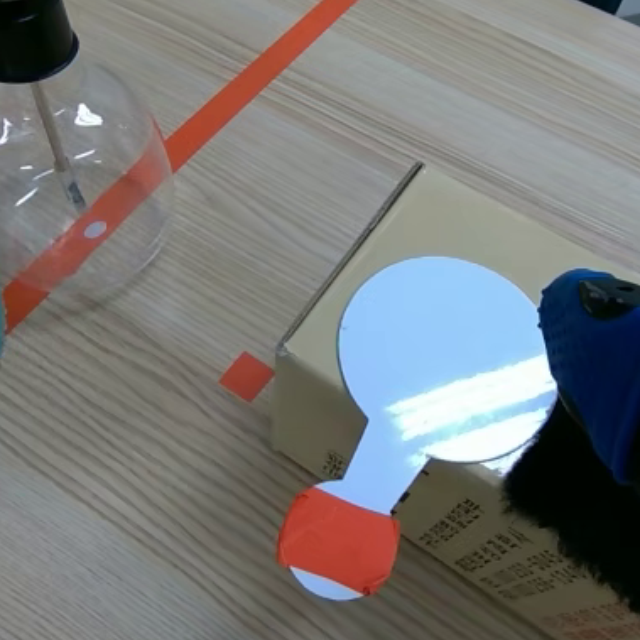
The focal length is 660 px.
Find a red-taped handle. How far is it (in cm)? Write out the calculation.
Pixel: (340, 539)
Endpoints: (284, 521), (393, 561)
Apparent size = sqrt((393 - 284)^2 + (561 - 521)^2) = 116 px
True size: about 3.1 cm
Depth = focal length * true size / apparent size = 660 * 3.1 / 116 = 17.6 cm
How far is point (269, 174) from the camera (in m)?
0.38
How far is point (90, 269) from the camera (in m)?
0.31
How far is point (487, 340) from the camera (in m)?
0.21
